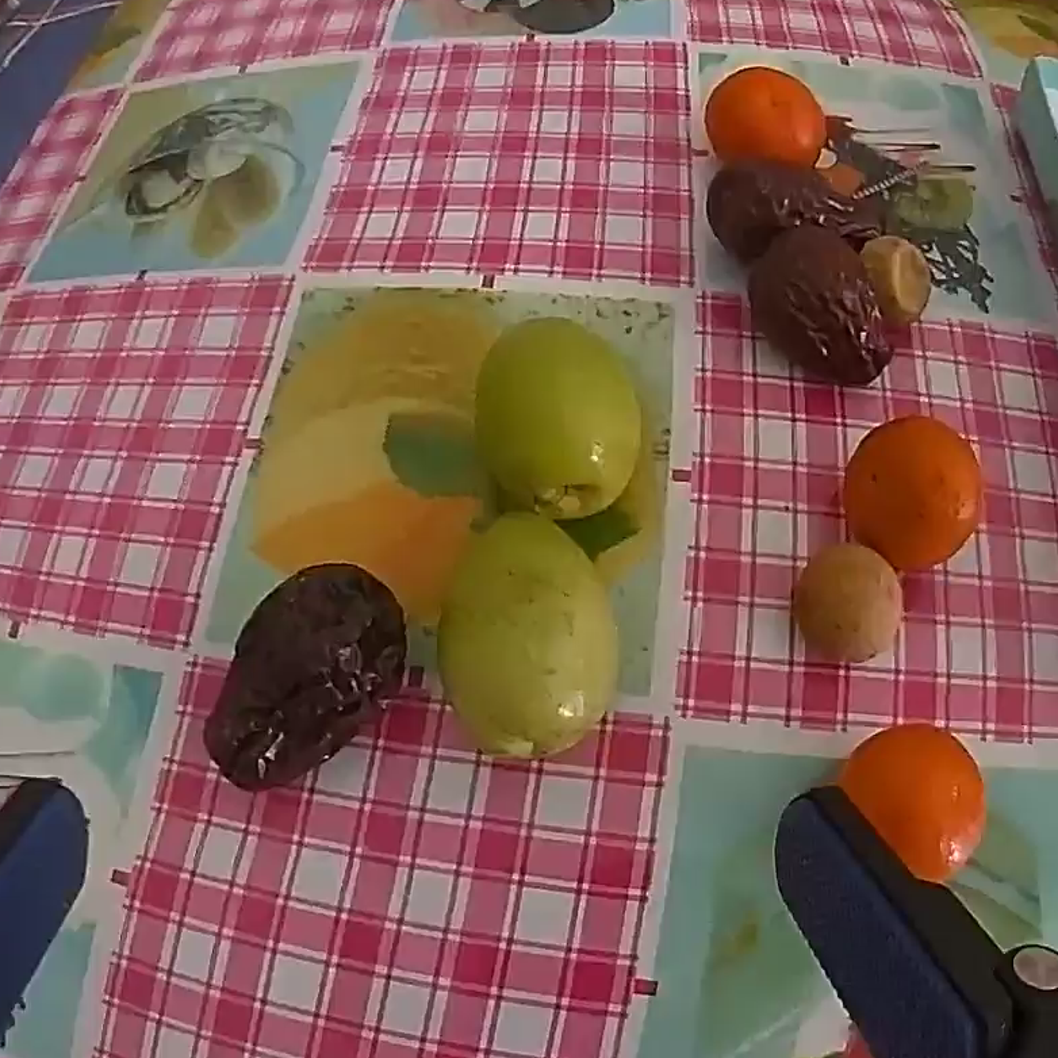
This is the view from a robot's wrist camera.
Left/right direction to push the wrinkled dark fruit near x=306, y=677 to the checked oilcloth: right.
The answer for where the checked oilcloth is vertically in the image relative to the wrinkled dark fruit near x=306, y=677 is down.
